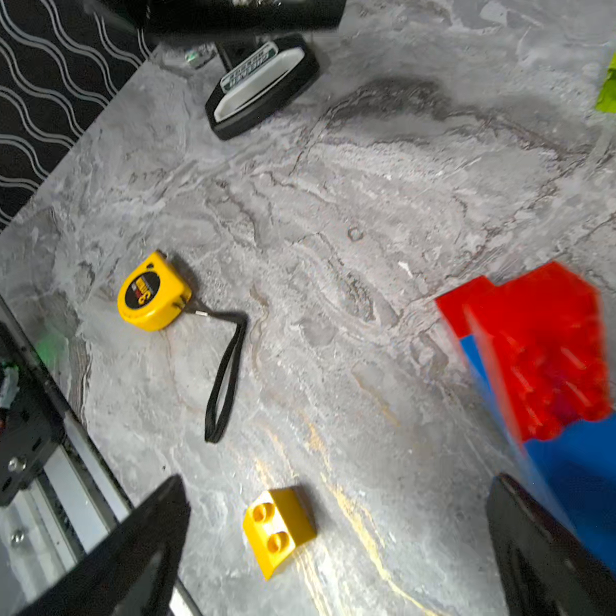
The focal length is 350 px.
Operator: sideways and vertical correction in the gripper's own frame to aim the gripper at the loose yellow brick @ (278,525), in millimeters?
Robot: Move the gripper 34mm to the left and 95mm down.
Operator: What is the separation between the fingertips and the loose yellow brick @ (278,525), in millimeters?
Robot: 114mm away.
